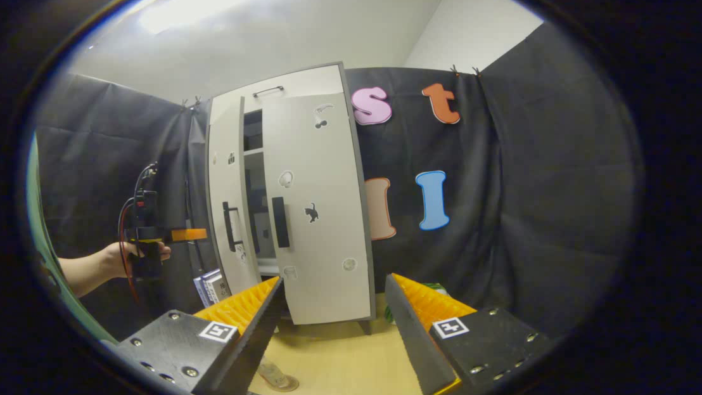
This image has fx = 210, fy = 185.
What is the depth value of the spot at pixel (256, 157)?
0.665 m
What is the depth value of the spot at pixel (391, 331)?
0.640 m
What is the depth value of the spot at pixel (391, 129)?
0.923 m
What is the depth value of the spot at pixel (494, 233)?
0.921 m
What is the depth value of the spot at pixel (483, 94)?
0.909 m
